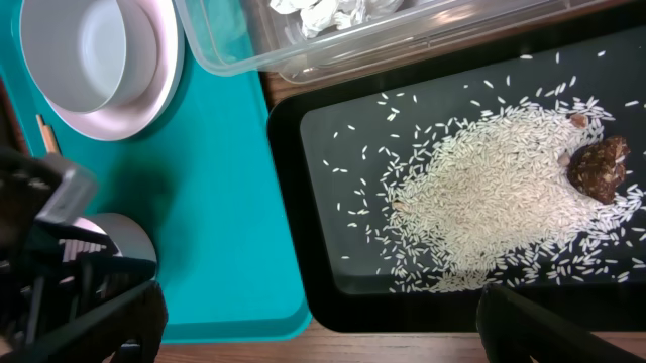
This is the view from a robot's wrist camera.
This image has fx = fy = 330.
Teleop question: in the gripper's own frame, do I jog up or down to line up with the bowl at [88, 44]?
up
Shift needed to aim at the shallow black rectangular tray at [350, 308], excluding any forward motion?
right 2.5 centimeters / down 14.5 centimeters
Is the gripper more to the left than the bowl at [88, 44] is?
no
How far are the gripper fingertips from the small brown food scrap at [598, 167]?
19.4 centimeters
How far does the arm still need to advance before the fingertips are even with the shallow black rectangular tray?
13.8 centimeters
